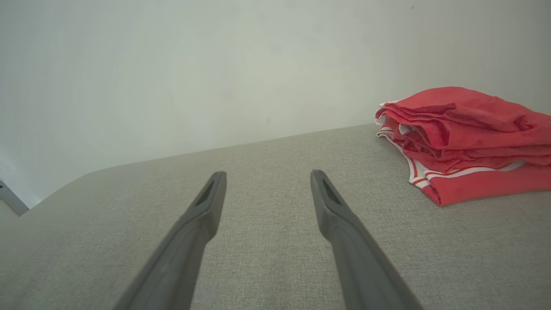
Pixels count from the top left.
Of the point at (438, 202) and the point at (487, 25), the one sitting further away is the point at (487, 25).
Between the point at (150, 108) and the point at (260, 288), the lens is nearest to the point at (260, 288).
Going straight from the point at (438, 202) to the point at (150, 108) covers 73.5 centimetres.
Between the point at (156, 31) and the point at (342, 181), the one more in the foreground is the point at (342, 181).
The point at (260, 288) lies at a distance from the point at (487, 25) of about 72.1 centimetres.
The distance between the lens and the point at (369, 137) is 38.3 centimetres.
